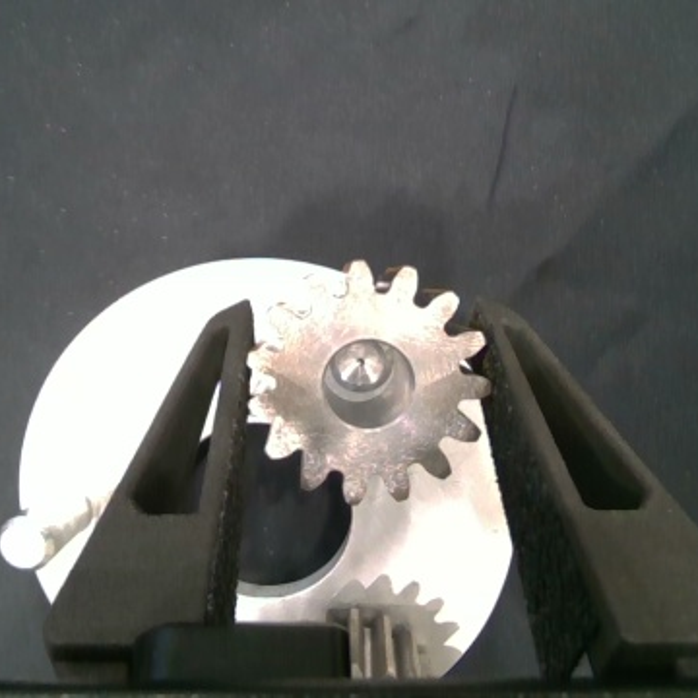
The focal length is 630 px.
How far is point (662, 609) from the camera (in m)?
0.065
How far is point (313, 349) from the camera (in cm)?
10.5
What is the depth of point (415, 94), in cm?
16.0
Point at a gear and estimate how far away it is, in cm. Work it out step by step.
Location: (359, 384)
Edge pixels: (358, 262), (376, 476)
Apparent size = sqrt((376 - 358)^2 + (476 - 262)^2) = 215 px
Physical size: about 3.6 cm
Depth = focal length * physical size / apparent size = 630 * 3.6 / 215 = 10.5 cm
